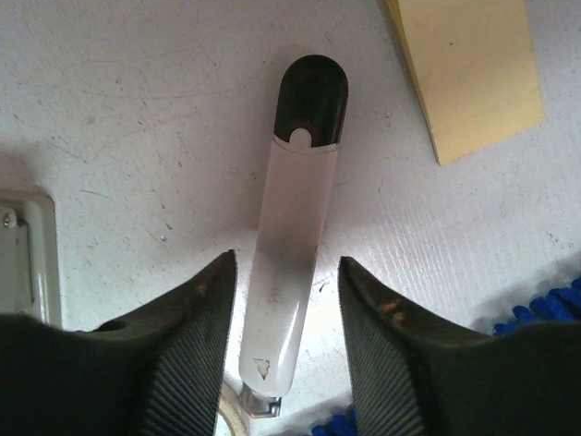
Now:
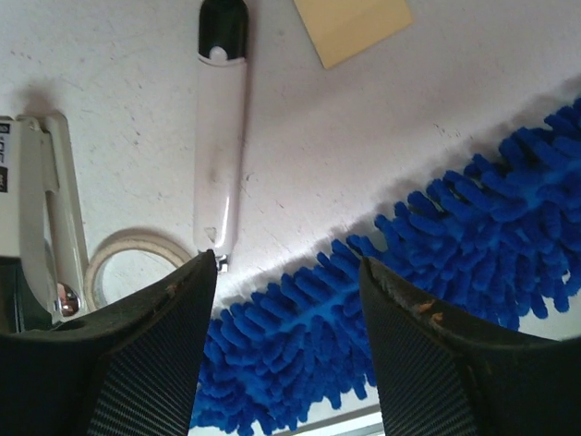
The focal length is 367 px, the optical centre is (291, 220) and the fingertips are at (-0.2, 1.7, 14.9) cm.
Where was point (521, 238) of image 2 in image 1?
out of view
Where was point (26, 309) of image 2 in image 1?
out of view
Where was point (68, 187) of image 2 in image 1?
[48, 297]
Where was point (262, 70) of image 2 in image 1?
[355, 158]
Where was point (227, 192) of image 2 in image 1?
[292, 316]
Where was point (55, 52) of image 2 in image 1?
[46, 105]
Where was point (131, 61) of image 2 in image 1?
[170, 129]
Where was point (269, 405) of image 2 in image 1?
out of view
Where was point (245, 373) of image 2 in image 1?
out of view
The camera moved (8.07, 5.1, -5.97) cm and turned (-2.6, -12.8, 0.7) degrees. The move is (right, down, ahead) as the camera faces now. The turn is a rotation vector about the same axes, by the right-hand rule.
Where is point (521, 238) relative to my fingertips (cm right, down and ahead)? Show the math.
In image 1: out of view, so can't triangulate
Depth ≈ 18.0 cm
Right of the camera = (x − centre x) × depth / focal length = (521 − 291) × 18.0 / 367 = 11.3 cm
Down from the camera = (y − centre y) × depth / focal length = (238 − 220) × 18.0 / 367 = 0.9 cm
Offset = (right, down, depth) − fingertips = (11.3, 0.9, 18.0) − (-0.2, 1.7, 14.9) = (11.5, -0.8, 3.1) cm
Between the fingers? no
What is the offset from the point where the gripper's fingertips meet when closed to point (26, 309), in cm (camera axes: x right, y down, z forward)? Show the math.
In image 1: out of view, so can't triangulate
Depth ≈ 22.0 cm
Right of the camera ≈ -16.1 cm
Down from the camera ≈ 5.5 cm
Offset = (right, down, depth) − fingertips = (-16.1, 5.5, 22.0) − (-0.2, 1.7, 14.9) = (-15.9, 3.8, 7.1) cm
Between the fingers? no
